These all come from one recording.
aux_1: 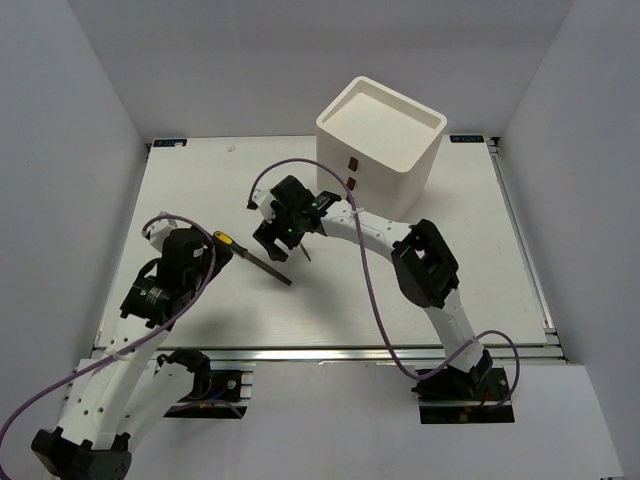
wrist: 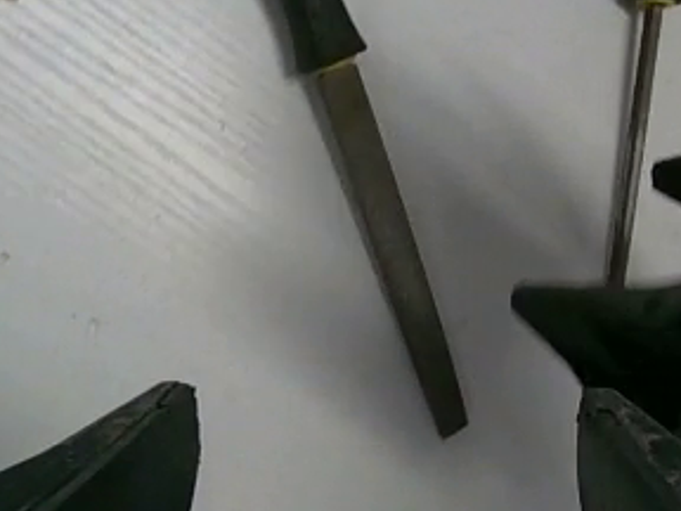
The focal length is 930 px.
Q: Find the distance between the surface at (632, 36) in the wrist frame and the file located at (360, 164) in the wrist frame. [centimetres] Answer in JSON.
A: {"answer_cm": 15.0}
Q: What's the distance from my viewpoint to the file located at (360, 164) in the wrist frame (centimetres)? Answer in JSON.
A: {"answer_cm": 33.6}
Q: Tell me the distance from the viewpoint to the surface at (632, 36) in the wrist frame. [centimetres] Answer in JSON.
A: {"answer_cm": 40.1}
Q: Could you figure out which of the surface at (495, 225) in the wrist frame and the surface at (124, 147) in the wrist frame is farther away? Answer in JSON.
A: {"answer": "surface at (495, 225) in the wrist frame"}
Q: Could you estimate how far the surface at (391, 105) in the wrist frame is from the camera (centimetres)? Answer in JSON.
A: {"answer_cm": 35.1}
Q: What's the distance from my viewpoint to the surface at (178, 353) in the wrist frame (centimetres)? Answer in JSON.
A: {"answer_cm": 32.0}
